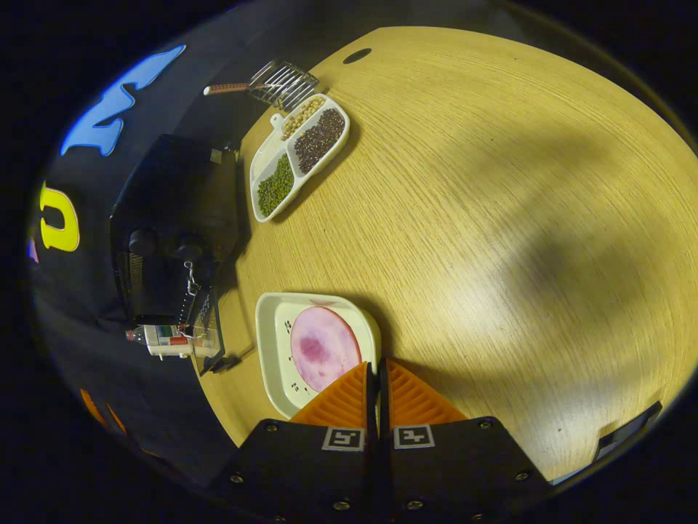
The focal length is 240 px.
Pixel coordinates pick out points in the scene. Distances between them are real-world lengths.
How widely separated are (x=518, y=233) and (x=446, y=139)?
82mm

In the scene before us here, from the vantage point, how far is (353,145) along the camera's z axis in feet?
0.57

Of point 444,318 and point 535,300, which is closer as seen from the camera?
point 535,300

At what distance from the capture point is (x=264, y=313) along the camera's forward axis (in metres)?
0.22

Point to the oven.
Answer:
(169, 233)

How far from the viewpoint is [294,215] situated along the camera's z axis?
0.714 feet

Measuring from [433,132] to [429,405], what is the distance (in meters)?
0.18

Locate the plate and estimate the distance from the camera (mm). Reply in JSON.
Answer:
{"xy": [275, 342], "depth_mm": 218}

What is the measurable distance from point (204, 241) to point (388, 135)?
24.5cm

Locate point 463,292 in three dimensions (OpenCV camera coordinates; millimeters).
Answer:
(58, 17, 107)

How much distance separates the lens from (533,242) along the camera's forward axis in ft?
0.28

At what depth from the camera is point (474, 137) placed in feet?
0.35

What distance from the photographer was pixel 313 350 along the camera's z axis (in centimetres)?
17.1

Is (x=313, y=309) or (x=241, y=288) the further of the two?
(x=241, y=288)

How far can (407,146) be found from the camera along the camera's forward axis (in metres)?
0.14

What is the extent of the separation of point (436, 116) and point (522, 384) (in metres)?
0.20

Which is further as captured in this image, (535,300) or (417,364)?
(417,364)

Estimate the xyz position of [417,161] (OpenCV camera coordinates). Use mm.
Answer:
(43, -74, 132)

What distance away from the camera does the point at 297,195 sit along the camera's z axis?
0.717 feet
